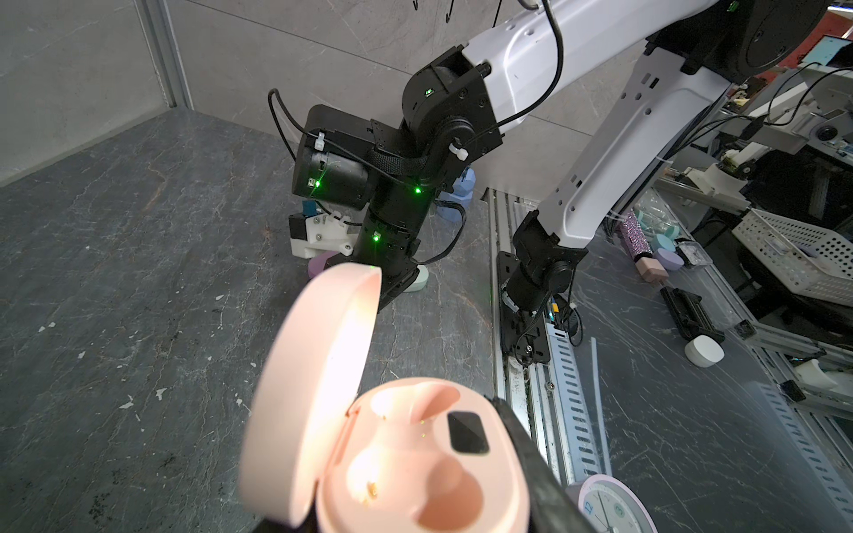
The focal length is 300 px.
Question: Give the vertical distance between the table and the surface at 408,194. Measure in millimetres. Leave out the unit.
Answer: 204

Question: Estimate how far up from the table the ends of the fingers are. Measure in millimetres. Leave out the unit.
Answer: 254

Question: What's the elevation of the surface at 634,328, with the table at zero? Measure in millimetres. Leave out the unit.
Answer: 0

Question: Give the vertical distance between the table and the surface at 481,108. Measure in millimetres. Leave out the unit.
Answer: 283

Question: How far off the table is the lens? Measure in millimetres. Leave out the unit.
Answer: 353

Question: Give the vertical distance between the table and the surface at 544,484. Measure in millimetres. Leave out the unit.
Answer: 287

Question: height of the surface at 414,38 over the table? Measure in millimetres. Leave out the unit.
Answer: 233

